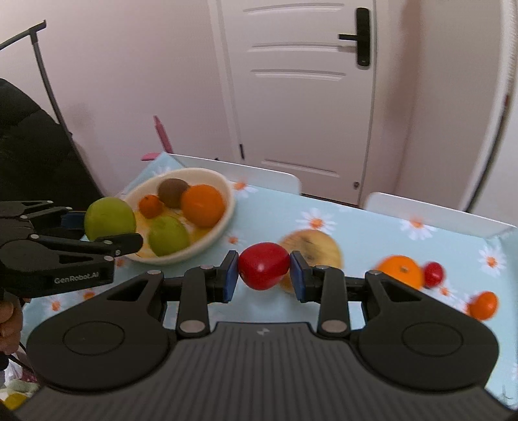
Edge to edge, the small red fruit at (263,263) spans 29mm.
The 3D distance between the black handle at (362,37) and the small red fruit at (263,263) comes to 1071mm.
